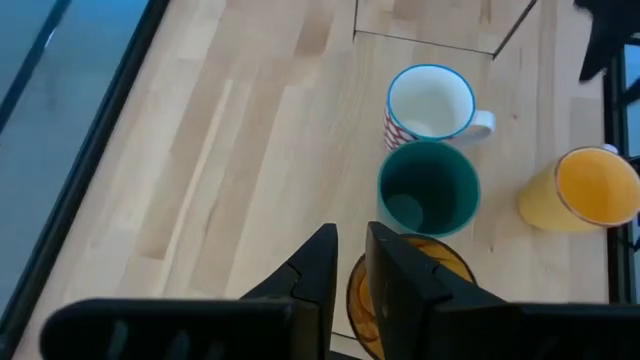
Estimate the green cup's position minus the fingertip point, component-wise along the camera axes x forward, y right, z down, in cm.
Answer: (23.9, 10.3, -2.4)
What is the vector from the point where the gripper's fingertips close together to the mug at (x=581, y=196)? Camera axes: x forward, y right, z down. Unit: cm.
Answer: (26.7, 29.4, -0.3)
